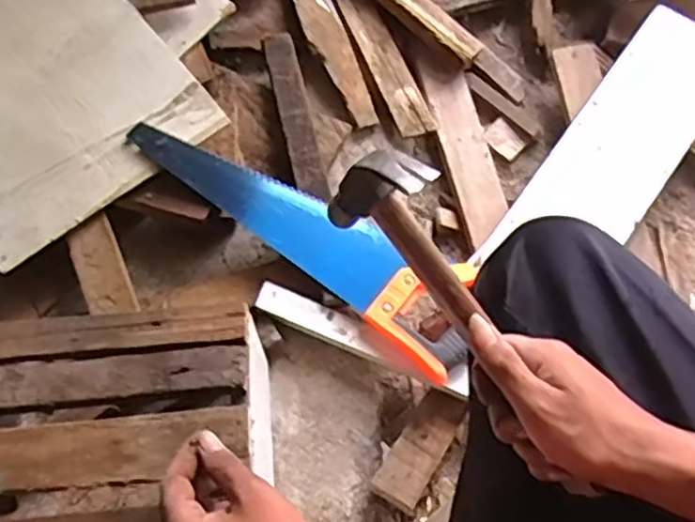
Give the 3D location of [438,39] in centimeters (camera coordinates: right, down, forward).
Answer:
(10.8, -26.4, 86.8)

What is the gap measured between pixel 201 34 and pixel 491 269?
466 millimetres

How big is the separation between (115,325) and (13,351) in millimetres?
78

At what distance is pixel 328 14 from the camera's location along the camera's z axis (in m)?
0.867

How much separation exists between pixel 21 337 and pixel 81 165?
236 mm

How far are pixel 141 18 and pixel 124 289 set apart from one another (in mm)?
299

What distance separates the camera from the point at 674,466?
391 mm

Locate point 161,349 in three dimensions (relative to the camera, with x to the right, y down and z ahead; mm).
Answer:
(-143, 68, 560)

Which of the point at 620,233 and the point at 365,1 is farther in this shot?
the point at 365,1

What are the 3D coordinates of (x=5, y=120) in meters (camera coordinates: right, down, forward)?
(-0.354, -0.145, 0.753)

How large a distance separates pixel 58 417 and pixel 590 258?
404 millimetres

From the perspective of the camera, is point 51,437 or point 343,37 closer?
point 51,437

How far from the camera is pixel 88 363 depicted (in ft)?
1.828

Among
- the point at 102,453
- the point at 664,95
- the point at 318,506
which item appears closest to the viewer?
the point at 102,453

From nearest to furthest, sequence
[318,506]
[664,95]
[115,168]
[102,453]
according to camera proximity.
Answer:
[102,453]
[318,506]
[115,168]
[664,95]

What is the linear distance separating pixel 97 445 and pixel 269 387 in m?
0.211

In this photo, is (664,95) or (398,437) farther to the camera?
(664,95)

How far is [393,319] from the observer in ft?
2.293

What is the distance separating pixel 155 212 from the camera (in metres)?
0.751

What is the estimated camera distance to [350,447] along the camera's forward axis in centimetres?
69.9

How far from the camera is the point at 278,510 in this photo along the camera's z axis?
43.6 centimetres

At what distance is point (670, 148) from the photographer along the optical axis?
2.690 feet

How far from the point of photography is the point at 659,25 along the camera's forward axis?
842 millimetres
